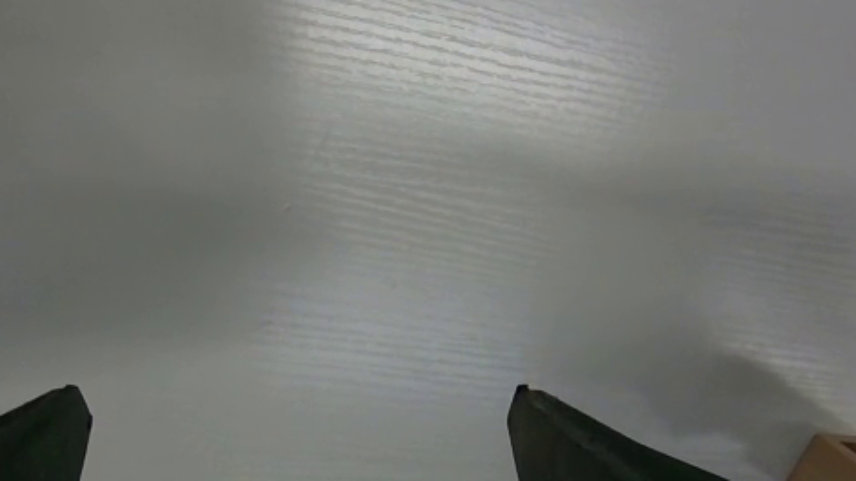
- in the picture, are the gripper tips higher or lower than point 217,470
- Higher.
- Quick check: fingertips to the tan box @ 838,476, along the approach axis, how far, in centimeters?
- About 5.6 centimeters.
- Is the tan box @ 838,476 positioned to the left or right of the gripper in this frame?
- Right.
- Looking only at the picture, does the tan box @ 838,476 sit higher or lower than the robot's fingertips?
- Lower.
